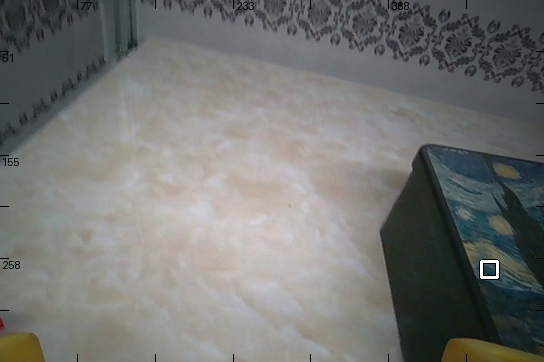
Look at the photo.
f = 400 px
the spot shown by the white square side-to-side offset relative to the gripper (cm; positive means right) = +12.9
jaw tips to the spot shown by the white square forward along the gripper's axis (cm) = 10.4
